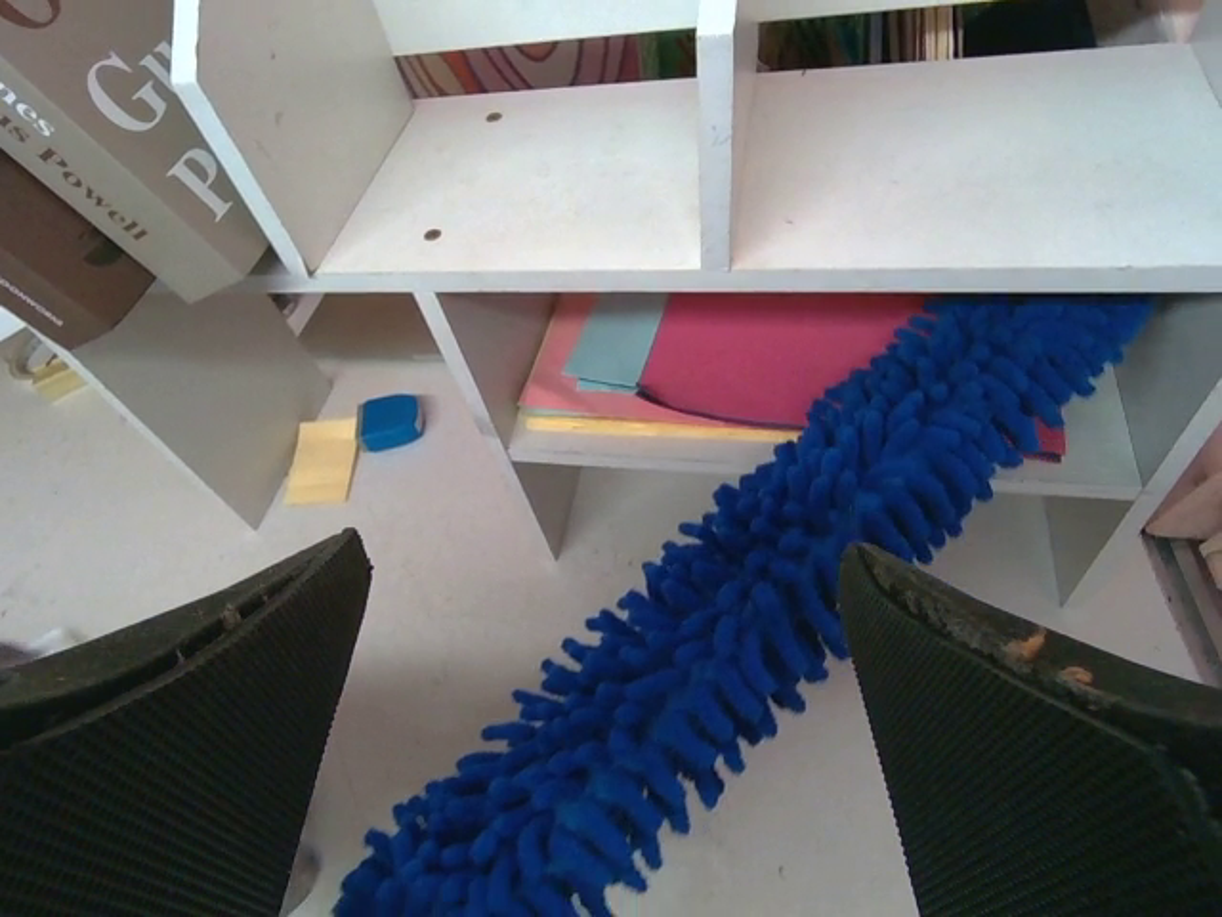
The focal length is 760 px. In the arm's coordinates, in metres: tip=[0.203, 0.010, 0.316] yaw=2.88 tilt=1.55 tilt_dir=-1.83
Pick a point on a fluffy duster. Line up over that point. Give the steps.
Fluffy duster: pixel (545, 820)
Where the gripper would land: (666, 747)
Error right in the picture: about -0.040 m
Error up in the picture: about -0.019 m
Picture right, in the arm's axes = (cos(yaw), sin(yaw)) = (cos(2.88), sin(2.88)) = (-0.966, 0.259)
Picture up, in the arm's axes = (-sin(yaw), cos(yaw)) = (-0.259, -0.966)
Move = error right * picture right + error up * picture up = -0.040 * (-0.966, 0.259) + (-0.019) * (-0.259, -0.966) = (0.044, 0.008) m
Target = tip + move = (0.203, 0.010) + (0.044, 0.008) = (0.247, 0.018) m
Length of the move = sqrt(0.044^2 + 0.008^2) = 0.045 m
Lined up to begin with (within 0.02 m)? 0.045 >= 0.02, so no
